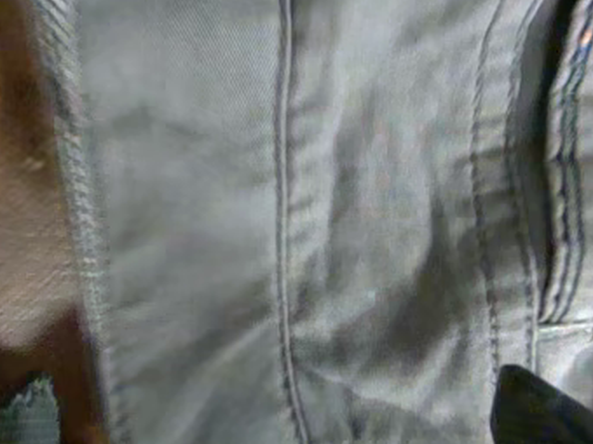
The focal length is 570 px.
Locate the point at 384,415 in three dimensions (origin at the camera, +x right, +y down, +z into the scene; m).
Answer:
(0.024, 0.052, 0.156)

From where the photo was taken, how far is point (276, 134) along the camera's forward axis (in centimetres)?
11.7

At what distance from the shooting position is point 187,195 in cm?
11.8

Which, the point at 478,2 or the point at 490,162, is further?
the point at 490,162

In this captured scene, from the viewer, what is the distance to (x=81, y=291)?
128 millimetres

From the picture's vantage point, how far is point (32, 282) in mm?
124

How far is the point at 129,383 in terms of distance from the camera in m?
0.13

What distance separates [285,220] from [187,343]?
37 mm

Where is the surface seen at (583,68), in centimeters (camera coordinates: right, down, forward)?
(6.8, -3.6, 13.4)

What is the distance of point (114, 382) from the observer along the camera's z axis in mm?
130

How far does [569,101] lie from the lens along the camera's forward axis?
13.8 centimetres

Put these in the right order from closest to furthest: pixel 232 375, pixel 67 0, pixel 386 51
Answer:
pixel 67 0 → pixel 386 51 → pixel 232 375

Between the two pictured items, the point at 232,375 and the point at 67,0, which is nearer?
the point at 67,0

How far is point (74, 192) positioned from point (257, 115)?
3.9 cm

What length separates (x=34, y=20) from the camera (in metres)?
0.09

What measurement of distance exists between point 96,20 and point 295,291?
0.07 m

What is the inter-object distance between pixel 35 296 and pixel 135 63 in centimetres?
5.8

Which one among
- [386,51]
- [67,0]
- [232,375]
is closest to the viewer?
[67,0]

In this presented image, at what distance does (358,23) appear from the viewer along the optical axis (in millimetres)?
112

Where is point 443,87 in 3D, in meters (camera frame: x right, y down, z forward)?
(0.033, -0.030, 0.128)

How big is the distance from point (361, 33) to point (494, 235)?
6.5cm

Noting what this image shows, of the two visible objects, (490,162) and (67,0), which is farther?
(490,162)

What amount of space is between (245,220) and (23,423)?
59 mm
